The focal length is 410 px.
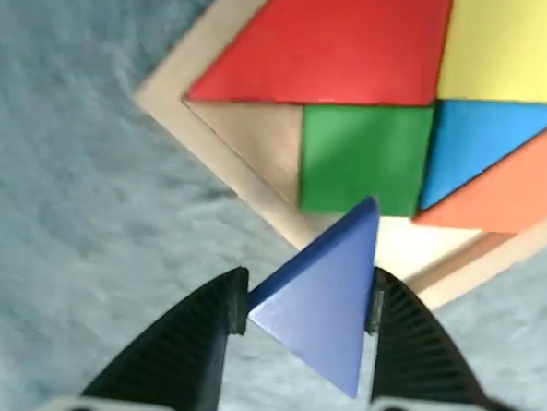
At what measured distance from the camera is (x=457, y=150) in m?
0.119

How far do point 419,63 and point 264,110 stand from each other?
1.71 inches

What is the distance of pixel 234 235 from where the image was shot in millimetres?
152

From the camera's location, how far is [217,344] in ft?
0.318

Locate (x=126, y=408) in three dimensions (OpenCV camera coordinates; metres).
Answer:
(-0.025, 0.035, 0.073)

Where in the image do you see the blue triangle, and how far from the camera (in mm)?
(321,286), 109 mm

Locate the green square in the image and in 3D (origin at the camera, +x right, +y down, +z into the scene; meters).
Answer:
[367, 157], at (0.028, -0.014, 0.122)

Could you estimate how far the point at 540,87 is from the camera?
0.109 m

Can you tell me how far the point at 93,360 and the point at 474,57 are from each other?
0.191 meters

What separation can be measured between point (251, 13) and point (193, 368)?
0.283 feet

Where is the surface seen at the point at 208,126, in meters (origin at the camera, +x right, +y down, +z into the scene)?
(-0.019, -0.023, 0.124)

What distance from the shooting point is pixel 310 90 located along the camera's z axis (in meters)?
0.115

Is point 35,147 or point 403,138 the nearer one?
point 403,138

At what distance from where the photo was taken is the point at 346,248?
0.342 feet

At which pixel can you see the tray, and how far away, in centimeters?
(178, 73), 11.7 centimeters

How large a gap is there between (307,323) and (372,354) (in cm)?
7.3

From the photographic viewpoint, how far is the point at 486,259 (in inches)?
5.36

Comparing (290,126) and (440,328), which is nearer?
(440,328)

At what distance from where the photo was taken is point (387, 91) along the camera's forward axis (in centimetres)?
11.3

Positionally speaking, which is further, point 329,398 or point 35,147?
point 329,398
